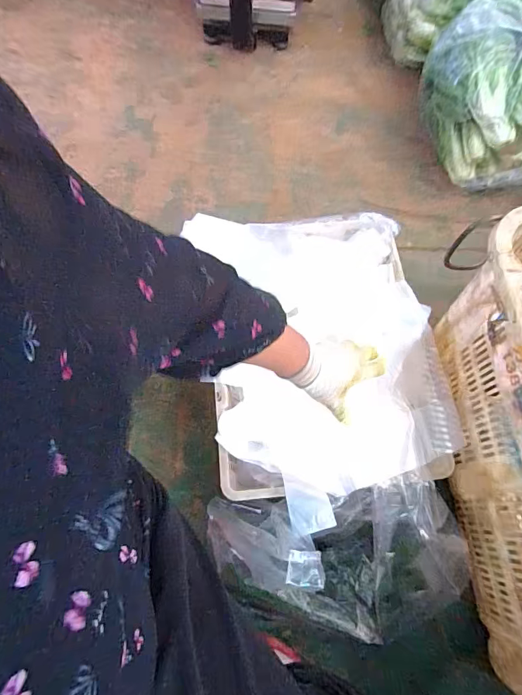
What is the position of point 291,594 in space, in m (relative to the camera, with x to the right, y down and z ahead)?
(0.047, 0.378, 0.616)

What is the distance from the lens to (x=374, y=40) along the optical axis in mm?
1240

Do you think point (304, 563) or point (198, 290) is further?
point (304, 563)

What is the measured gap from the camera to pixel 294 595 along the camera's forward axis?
616mm

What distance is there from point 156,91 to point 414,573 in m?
1.308

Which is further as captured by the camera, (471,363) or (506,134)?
(506,134)

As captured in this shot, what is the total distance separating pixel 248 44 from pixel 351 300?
3.279 ft

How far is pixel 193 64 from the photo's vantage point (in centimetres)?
117.7

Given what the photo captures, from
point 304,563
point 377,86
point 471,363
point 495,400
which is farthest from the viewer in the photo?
point 377,86

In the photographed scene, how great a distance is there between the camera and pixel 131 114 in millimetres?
1103

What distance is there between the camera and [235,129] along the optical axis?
1.087 meters

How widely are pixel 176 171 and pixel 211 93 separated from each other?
1.003 ft

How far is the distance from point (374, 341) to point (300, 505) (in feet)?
0.965

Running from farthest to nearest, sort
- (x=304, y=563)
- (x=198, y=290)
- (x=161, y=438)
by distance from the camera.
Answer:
(x=161, y=438), (x=304, y=563), (x=198, y=290)

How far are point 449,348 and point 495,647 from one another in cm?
46.4

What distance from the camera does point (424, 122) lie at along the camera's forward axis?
3.394ft

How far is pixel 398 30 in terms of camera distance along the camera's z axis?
112.9 centimetres

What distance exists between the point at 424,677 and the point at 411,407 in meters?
0.459

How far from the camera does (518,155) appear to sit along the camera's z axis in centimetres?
92.6

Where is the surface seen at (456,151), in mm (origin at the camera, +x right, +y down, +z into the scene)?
(472, -472, 968)

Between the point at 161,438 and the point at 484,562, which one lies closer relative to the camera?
the point at 484,562

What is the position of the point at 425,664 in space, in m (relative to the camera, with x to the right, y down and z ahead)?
(0.271, 0.525, 0.668)

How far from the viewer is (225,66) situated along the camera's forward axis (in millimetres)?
1187
